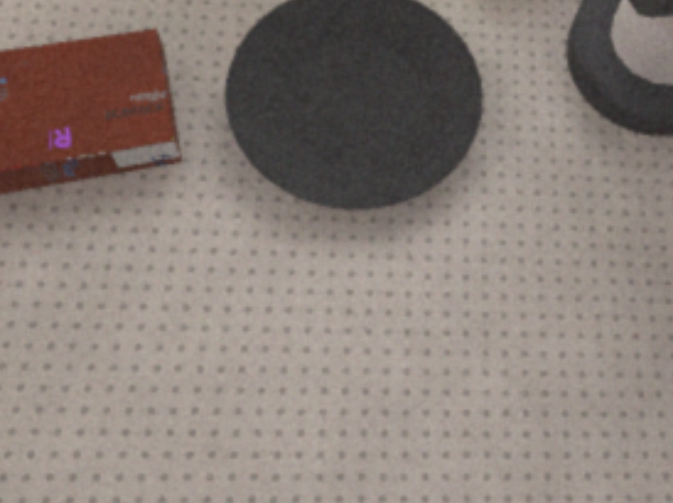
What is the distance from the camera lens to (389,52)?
71.8 centimetres

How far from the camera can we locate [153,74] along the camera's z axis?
675mm

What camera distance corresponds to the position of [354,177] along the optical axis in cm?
67.9

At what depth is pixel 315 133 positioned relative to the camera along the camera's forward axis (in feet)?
2.281

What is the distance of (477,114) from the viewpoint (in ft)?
2.235

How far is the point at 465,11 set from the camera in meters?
0.735

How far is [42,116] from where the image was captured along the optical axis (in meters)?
0.665

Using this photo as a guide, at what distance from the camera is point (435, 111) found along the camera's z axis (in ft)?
2.289

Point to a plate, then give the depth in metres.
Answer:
[354,96], 0.705 metres
